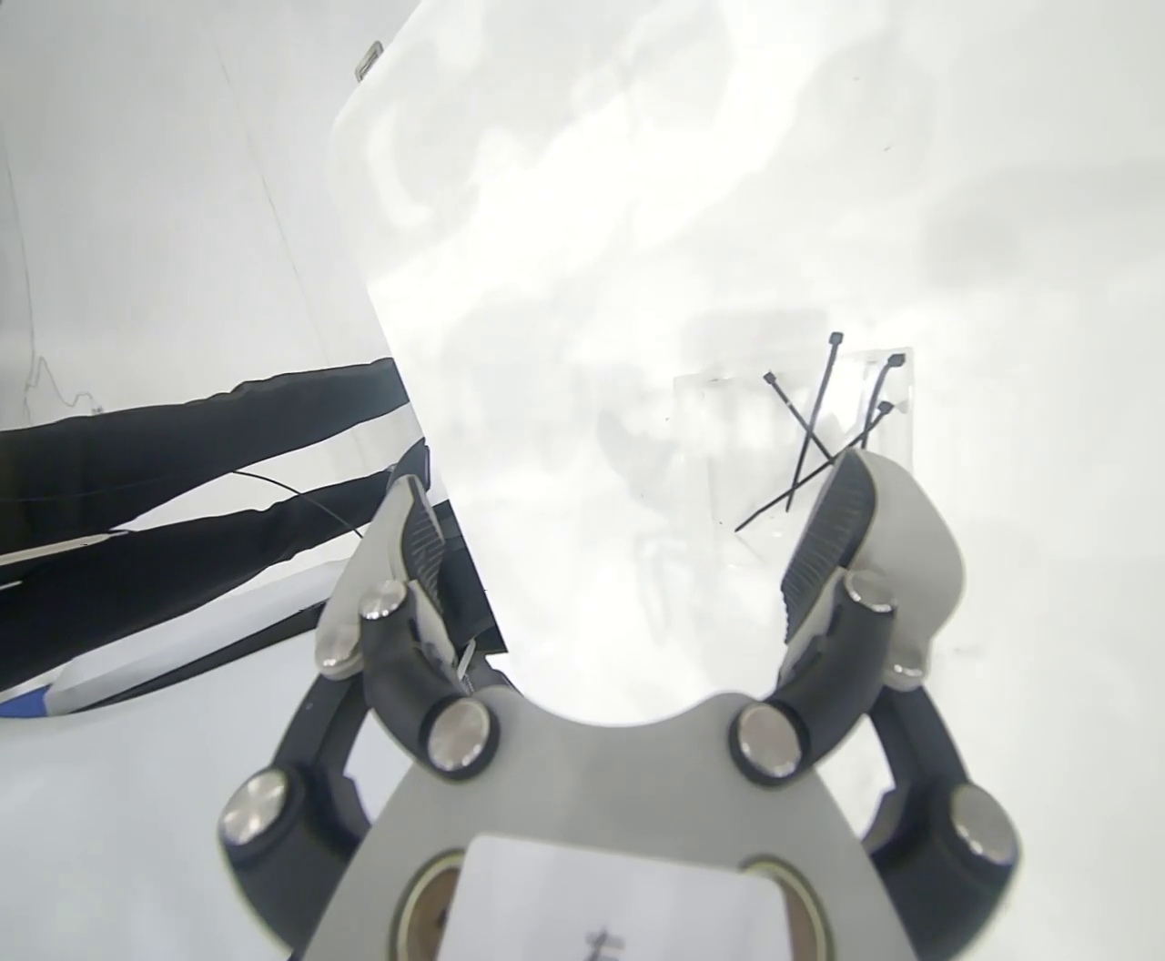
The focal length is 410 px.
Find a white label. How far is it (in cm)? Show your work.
Pixel: (528, 899)
Endpoints: (454, 898), (783, 898)
Apparent size = 783 - 454 = 329 px
Real size ≈ 3.4 cm
Depth = focal length × real size / apparent size = 410 × 3.4 / 329 = 4.2 cm
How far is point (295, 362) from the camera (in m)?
1.493
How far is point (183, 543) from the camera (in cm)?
77.4
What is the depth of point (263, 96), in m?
1.334
